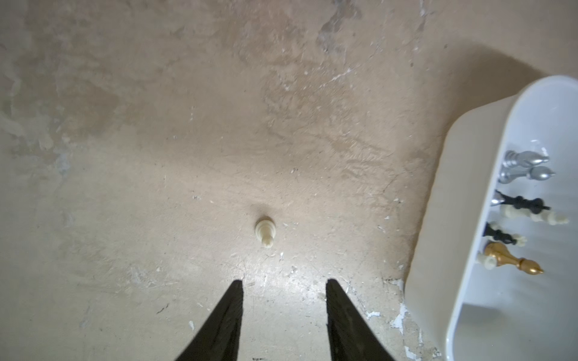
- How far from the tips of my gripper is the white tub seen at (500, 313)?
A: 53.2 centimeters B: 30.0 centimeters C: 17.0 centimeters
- B
